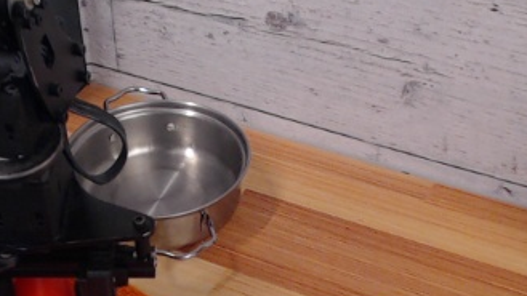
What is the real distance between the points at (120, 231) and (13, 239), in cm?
4.3
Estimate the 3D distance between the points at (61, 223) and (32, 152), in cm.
4.7
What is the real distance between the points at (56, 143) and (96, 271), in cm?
6.1
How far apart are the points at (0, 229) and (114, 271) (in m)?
0.049
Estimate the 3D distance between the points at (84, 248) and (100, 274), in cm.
2.0
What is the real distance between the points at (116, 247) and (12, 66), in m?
0.094
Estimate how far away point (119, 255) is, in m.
0.416
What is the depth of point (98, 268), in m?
0.406
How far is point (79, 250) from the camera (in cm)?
41.8
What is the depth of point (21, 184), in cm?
37.2
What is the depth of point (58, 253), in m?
0.417
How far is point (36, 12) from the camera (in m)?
0.323
